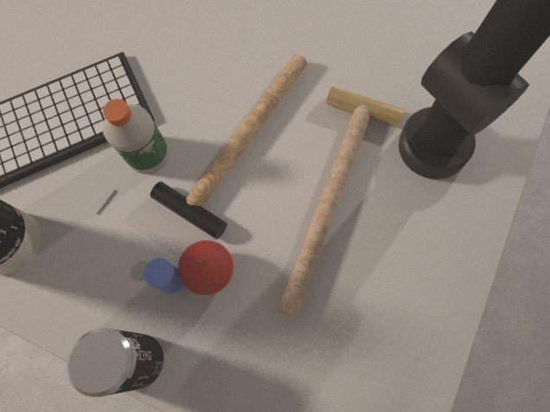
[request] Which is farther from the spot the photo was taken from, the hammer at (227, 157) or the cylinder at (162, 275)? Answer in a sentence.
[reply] The hammer is farther.
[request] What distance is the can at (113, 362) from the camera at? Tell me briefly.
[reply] Maybe 46.1 cm.
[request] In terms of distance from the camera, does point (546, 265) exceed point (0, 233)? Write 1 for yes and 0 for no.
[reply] 1
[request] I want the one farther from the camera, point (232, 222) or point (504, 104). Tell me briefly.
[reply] point (232, 222)
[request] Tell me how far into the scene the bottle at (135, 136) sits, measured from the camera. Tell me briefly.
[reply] 57.2 cm or so.
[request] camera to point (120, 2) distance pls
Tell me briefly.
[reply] 76.0 cm, roughly.
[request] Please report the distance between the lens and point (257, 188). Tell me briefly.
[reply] Depth: 64.3 cm.
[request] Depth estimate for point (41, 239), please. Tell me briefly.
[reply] Around 63.5 cm.
